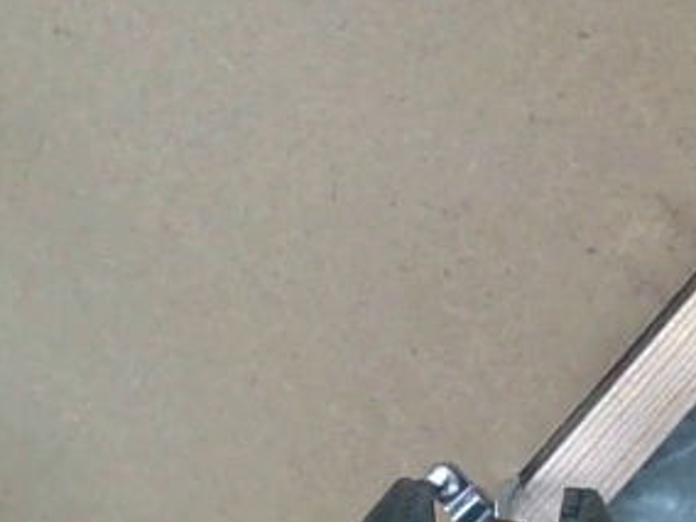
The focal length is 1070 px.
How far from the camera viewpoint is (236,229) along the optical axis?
0.227 metres

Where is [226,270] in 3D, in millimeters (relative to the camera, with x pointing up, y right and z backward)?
(-3, -24, -227)

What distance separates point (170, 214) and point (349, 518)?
0.072m

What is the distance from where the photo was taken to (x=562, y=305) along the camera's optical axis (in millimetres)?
212

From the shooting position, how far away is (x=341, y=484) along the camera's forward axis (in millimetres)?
221

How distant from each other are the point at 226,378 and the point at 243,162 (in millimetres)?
44

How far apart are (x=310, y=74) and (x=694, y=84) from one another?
0.077 metres

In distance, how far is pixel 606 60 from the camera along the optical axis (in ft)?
0.693

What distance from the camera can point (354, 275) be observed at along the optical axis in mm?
221

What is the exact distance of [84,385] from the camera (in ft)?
0.765

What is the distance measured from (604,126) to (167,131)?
0.089m

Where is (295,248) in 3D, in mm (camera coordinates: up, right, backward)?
(2, -10, -224)

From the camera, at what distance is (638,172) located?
20.9cm

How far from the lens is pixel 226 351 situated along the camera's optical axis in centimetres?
22.7

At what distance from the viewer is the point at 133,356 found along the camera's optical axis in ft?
0.758

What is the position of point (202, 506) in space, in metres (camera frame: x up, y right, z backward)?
(-0.051, -0.030, -0.227)

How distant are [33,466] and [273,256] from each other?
0.068 m

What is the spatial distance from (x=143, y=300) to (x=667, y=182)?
0.361 feet
